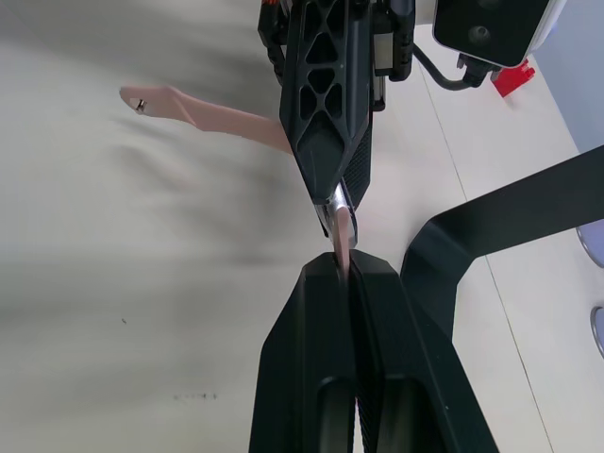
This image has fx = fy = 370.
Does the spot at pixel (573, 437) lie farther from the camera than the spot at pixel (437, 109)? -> no
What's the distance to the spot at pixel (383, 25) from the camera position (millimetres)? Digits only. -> 133
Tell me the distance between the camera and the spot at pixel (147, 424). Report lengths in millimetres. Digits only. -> 137
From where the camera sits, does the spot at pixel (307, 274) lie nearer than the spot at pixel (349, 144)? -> yes
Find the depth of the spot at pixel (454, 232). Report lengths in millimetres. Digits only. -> 270
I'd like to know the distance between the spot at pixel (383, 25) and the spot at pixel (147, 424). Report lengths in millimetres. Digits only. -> 170
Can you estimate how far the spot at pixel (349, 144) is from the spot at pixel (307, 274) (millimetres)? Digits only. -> 48
